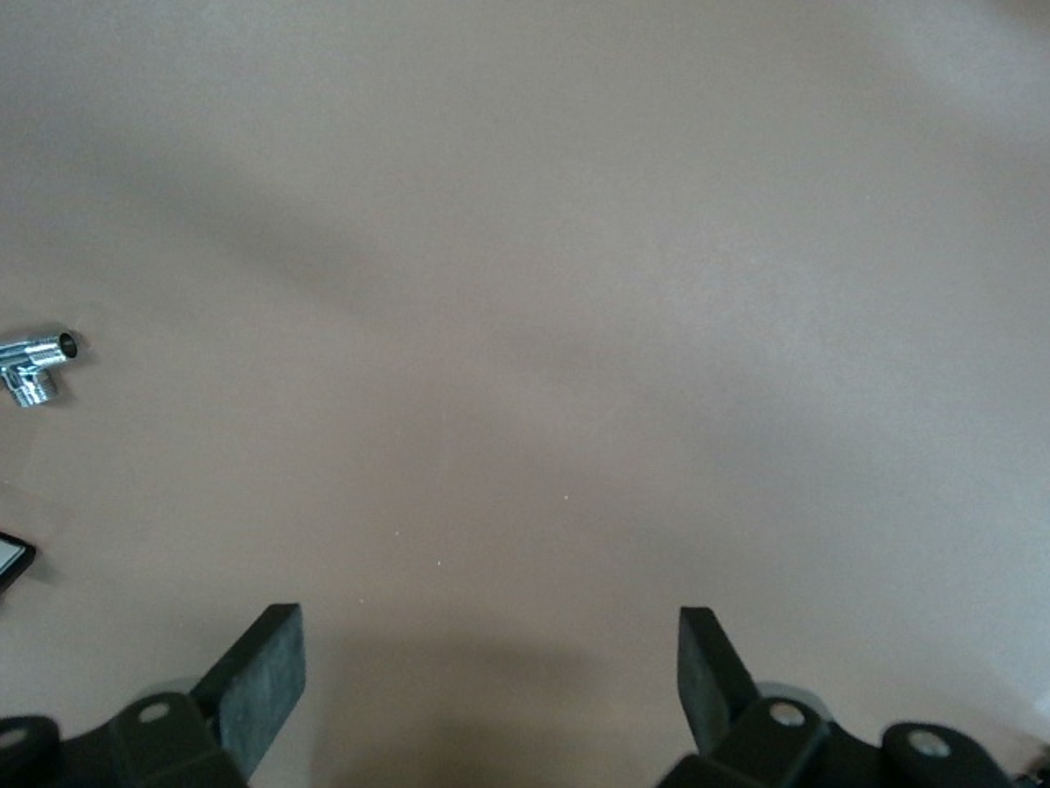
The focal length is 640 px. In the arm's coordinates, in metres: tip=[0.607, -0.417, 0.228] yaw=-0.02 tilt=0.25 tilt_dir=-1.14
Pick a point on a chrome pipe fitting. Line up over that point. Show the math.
Chrome pipe fitting: at (27, 360)
Going straight down, the gripper lands at: (469, 385)
Error right in the image: about -0.236 m
Error up in the image: about 0.030 m
Image right, in the arm's axes = (cos(yaw), sin(yaw)) = (cos(-0.02), sin(-0.02)) = (1.000, -0.020)
Image up, in the arm's axes = (-sin(yaw), cos(yaw)) = (0.020, 1.000)
Move = error right * image right + error up * image up = -0.236 * (1.000, -0.020) + 0.030 * (0.020, 1.000) = (-0.235, 0.035) m
Target = tip + move = (0.607, -0.417) + (-0.235, 0.035) = (0.372, -0.382) m
Distance to move = sqrt((-0.235)^2 + 0.035^2) = 0.238 m
Already lined up (within 0.02 m)? 0.238 >= 0.02, so no
